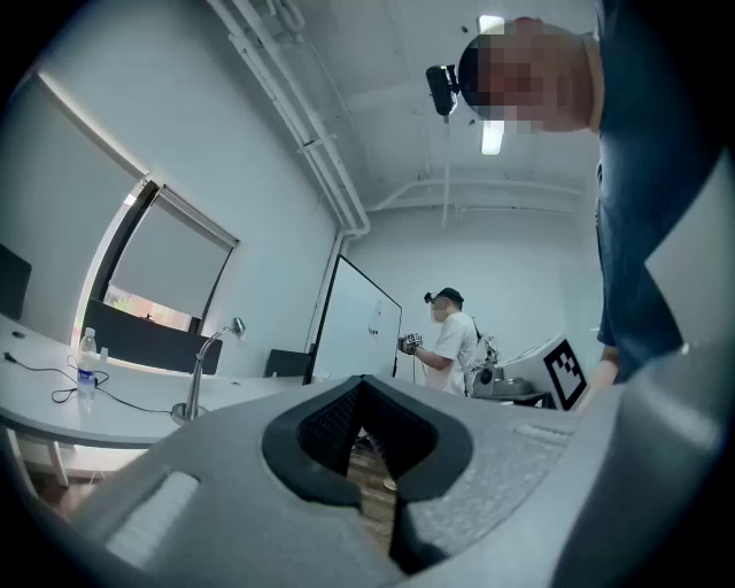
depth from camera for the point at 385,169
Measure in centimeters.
Estimated at 216.6 cm.
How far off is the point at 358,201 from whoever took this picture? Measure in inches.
That's 75.9 in.
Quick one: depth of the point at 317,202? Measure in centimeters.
It's 190.4 cm away.
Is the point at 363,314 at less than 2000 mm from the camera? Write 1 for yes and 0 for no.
1
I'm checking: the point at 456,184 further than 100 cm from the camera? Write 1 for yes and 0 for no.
1
